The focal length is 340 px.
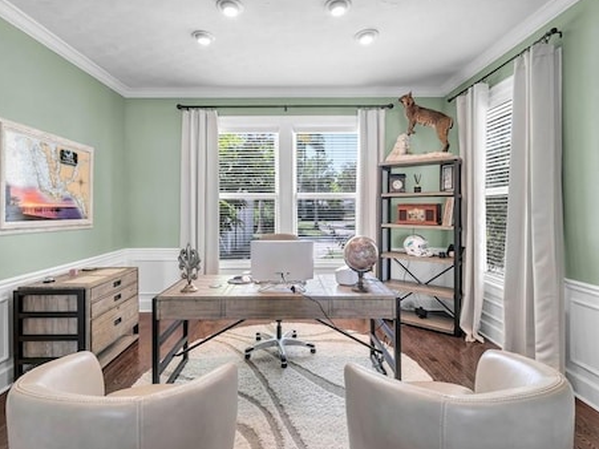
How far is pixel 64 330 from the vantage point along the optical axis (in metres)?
2.41

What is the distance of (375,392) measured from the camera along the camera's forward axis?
42.5 inches

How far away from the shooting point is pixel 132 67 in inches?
132

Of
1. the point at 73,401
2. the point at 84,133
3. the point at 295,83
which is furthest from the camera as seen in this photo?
the point at 295,83

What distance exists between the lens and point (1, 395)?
7.63ft

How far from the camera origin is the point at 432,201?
4.03 meters

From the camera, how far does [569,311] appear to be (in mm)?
2413

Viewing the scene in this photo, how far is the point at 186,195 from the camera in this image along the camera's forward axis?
4.01m

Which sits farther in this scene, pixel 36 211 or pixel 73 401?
pixel 36 211

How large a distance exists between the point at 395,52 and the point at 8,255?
362cm

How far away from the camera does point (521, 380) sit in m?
1.24

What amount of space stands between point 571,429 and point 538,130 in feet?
7.00

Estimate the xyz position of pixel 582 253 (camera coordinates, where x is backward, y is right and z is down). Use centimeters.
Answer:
(-231, 189, 18)

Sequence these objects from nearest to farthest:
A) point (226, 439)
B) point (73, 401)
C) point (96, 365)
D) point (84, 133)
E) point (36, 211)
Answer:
point (73, 401)
point (226, 439)
point (96, 365)
point (36, 211)
point (84, 133)

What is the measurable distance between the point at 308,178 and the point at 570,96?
8.53ft

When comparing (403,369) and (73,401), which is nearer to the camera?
(73,401)

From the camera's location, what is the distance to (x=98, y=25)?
8.48 feet

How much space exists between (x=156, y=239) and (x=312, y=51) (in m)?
2.83

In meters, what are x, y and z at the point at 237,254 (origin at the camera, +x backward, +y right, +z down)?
(-4.27, -0.80, 0.37)

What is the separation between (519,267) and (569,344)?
0.58m

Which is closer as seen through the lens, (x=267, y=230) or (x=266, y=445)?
(x=266, y=445)

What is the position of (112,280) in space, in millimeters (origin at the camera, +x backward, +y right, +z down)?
(-2771, -1561, 461)

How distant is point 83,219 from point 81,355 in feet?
7.36
